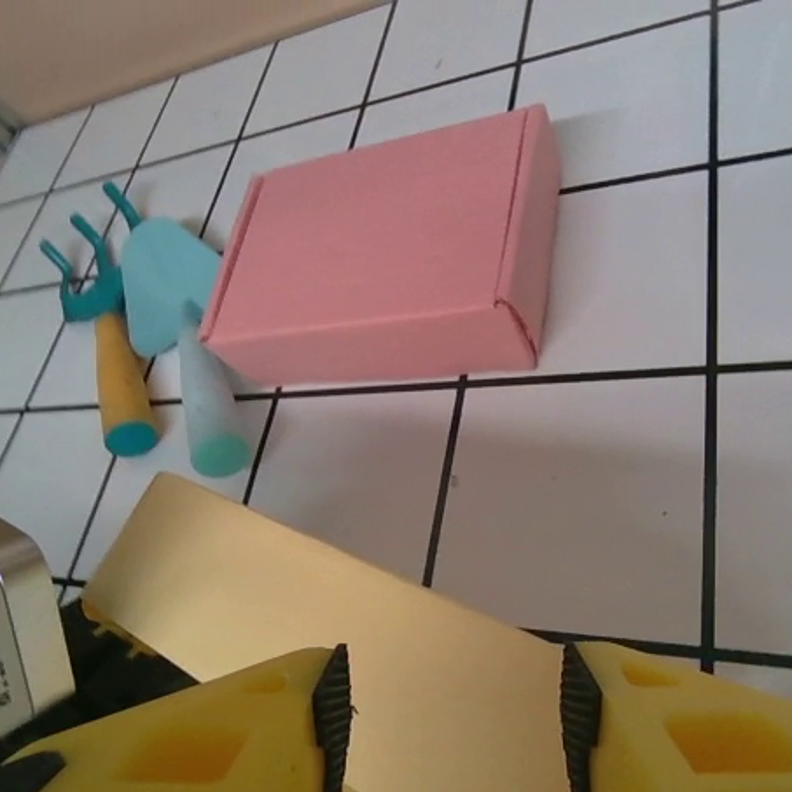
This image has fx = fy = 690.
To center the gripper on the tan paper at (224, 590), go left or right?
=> Left
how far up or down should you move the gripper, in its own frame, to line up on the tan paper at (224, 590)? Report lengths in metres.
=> 0.033 metres down
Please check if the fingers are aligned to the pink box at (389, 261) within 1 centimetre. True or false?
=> False
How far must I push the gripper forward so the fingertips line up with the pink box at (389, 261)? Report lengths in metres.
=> Roughly 0.218 metres
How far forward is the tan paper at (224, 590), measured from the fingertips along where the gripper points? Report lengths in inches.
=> Roughly 2.3 inches
